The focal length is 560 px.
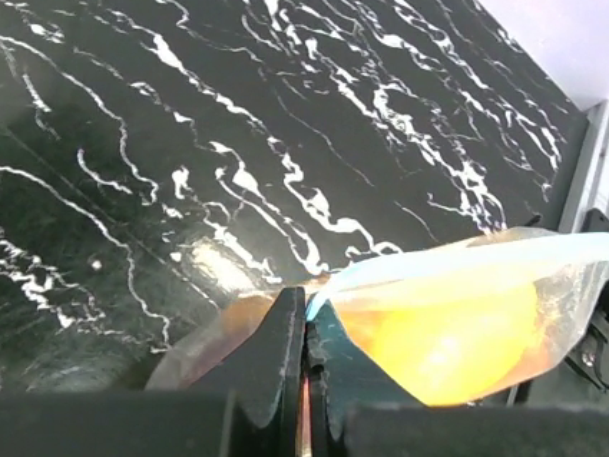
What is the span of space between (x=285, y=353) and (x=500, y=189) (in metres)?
0.496

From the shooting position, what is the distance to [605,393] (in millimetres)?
509

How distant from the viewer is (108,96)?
14.62 inches

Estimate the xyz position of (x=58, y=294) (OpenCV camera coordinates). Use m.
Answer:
(-0.137, 0.037, 0.311)

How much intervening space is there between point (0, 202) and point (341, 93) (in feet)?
0.931

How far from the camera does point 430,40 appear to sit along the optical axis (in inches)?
22.88

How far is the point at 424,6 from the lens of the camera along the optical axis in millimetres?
598

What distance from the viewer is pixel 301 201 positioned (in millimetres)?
420

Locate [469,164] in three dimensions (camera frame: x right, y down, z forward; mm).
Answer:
(160, -62, 539)

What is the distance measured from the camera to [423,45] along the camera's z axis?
0.572 m

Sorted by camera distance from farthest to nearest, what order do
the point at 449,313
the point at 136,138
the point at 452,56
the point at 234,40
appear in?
the point at 452,56, the point at 234,40, the point at 136,138, the point at 449,313

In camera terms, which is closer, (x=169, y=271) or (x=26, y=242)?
(x=26, y=242)

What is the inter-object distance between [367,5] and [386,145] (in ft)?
0.522

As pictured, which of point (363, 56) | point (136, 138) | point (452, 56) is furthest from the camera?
point (452, 56)

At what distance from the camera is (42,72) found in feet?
1.163

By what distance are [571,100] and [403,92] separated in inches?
11.53

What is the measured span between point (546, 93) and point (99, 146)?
53.2cm

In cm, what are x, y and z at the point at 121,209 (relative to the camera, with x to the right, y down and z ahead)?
(-11.3, -1.1, 34.7)

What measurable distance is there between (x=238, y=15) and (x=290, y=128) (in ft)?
0.347

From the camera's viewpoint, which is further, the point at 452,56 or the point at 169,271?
the point at 452,56

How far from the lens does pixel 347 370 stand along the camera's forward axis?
0.091 meters

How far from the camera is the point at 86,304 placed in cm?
31.7
